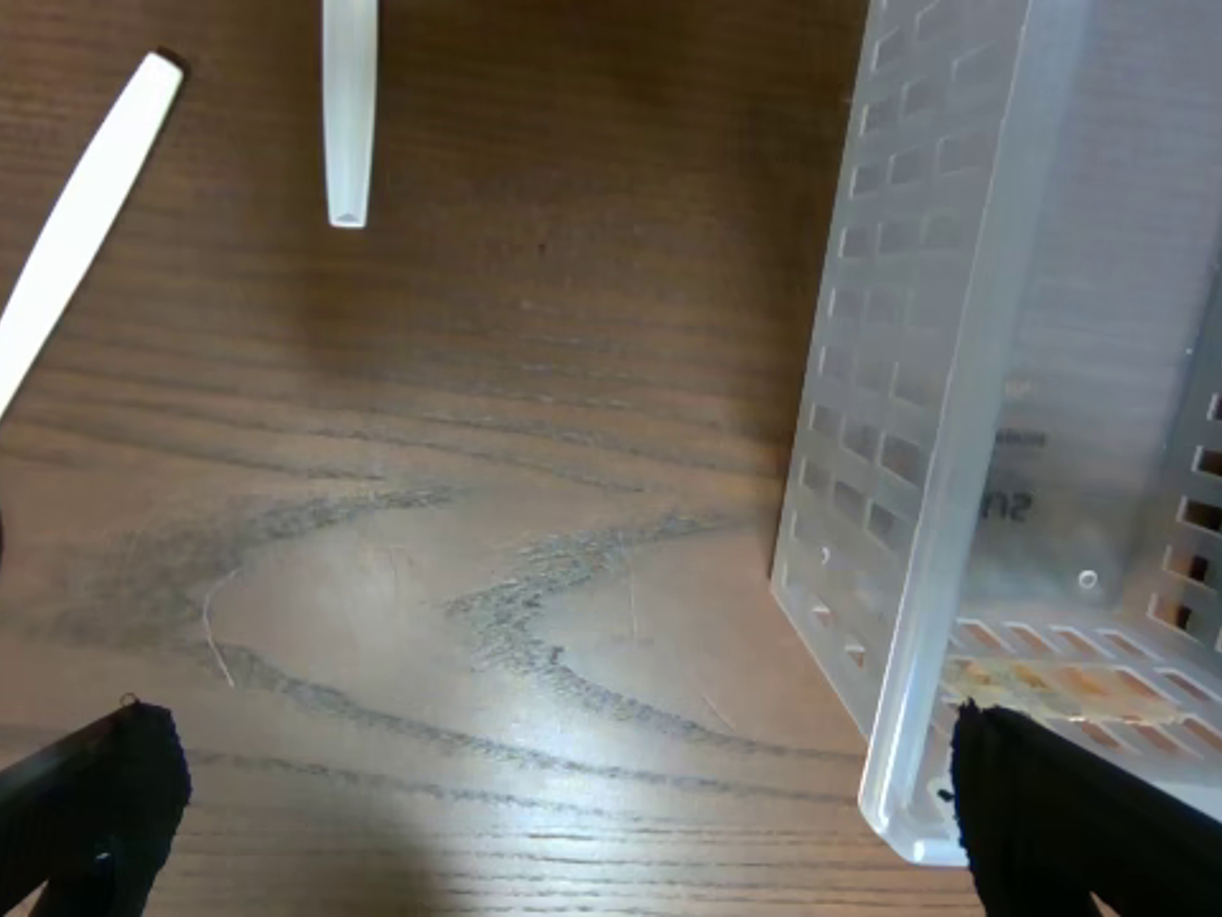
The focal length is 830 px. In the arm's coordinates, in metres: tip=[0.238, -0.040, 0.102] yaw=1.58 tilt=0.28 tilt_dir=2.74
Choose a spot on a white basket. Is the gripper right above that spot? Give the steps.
White basket: at (1088, 368)
Spot straight below the gripper: (503, 504)
Offset right in the picture ≈ 0.151 m
Offset up in the picture ≈ 0.035 m
Picture right, in the arm's axes = (cos(yaw), sin(yaw)) = (cos(1.58), sin(1.58)) = (-0.009, 1.000)
Picture up, in the arm's axes = (-sin(yaw), cos(yaw)) = (-1.000, -0.009)
Move = offset right · picture right + offset up · picture up = 0.151 · (-0.009, 1.000) + 0.035 · (-1.000, -0.009) = (-0.036, 0.151) m
New position = tip + move = (0.238, -0.040) + (-0.036, 0.151) = (0.202, 0.111) m
Distance to move = √((-0.036)² + 0.151²) = 0.155 m
Lined up (within 0.02 m)? 0.155 ≥ 0.02, so no
